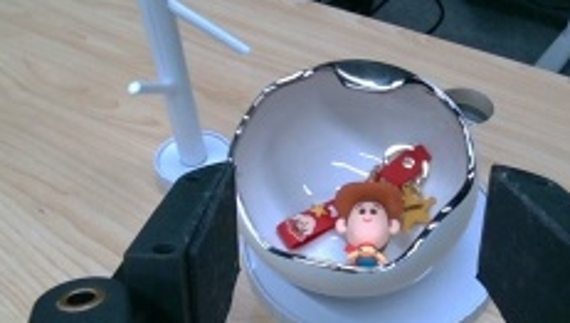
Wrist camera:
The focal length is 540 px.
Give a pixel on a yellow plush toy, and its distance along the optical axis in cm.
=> No yellow plush toy visible
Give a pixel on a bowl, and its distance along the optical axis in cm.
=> (312, 131), 35 centimetres
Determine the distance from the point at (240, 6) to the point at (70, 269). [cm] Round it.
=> 35
